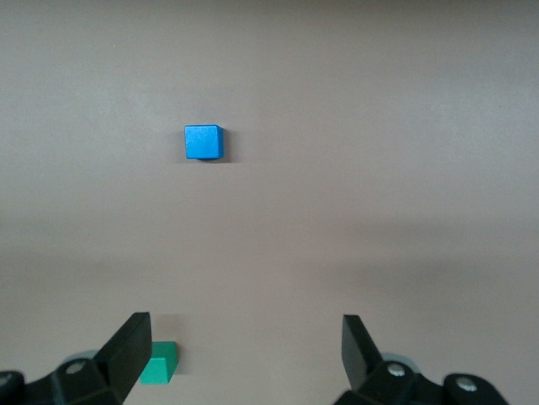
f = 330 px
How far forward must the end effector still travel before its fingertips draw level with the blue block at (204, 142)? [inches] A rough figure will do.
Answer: It's 13 inches.
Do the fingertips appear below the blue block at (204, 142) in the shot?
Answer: Yes.
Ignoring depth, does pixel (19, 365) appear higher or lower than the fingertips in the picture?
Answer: Pixel (19, 365) is lower in the picture.
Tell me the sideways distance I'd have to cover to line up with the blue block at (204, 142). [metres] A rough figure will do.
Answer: Best guess: 0.09 metres to the left.
